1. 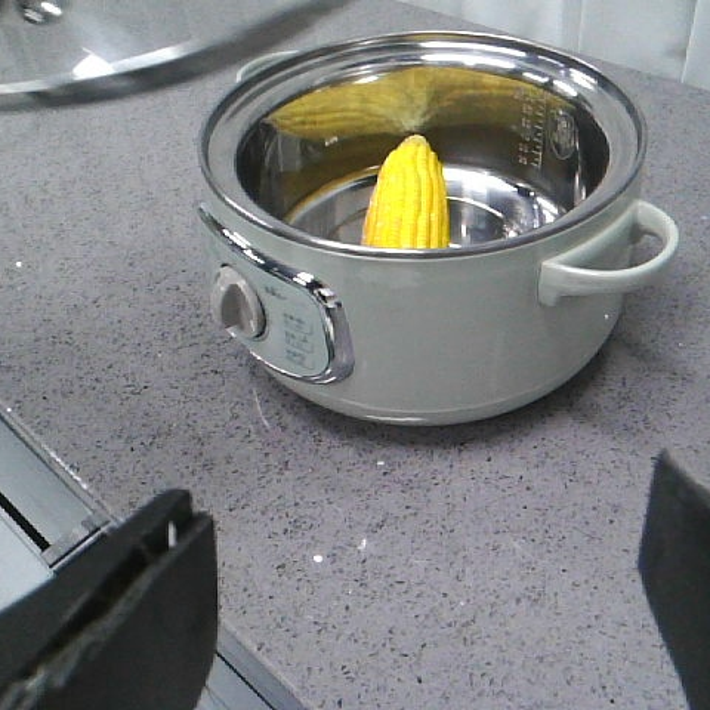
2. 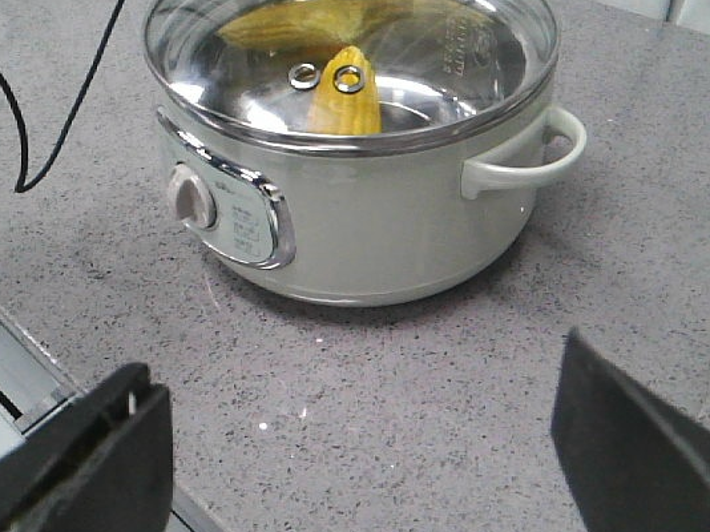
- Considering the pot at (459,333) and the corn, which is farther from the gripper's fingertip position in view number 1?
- the corn
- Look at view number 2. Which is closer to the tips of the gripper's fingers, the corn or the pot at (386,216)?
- the pot
